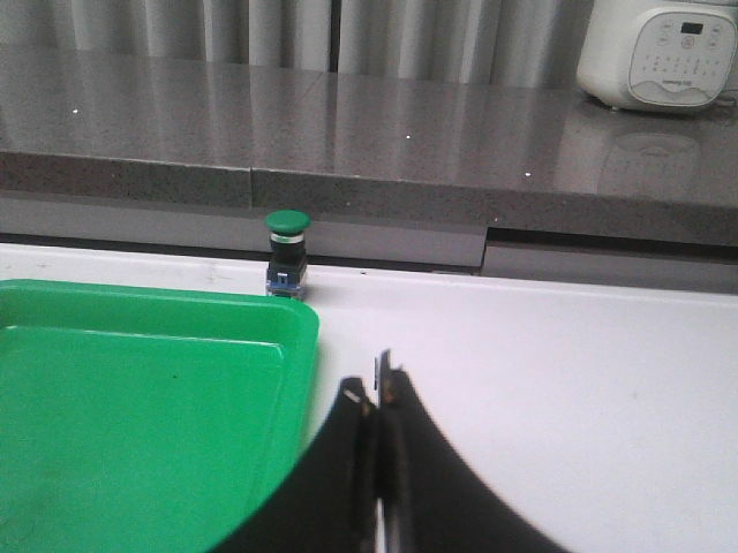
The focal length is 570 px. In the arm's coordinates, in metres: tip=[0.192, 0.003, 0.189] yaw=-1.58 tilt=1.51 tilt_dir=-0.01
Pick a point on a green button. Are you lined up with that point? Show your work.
Green button: at (286, 247)
Going straight down, the gripper lands: below the image
Gap right in the image ≈ -0.067 m
Gap up in the image ≈ 0.333 m
Image right, in the arm's axes = (cos(yaw), sin(yaw)) = (cos(-1.58), sin(-1.58)) = (-0.009, -1.000)
Image up, in the arm's axes = (-sin(yaw), cos(yaw)) = (1.000, -0.009)
Move = gap right × image right + gap up × image up = -0.067 × (-0.009, -1.000) + 0.333 × (1.000, -0.009) = (0.334, 0.064) m
Goal = tip + move = (0.192, 0.003) + (0.334, 0.064) = (0.526, 0.067) m
Length of the move = √(0.334² + 0.064²) = 0.340 m
Lined up (within 0.02 m)? 0.340 ≥ 0.02, so no
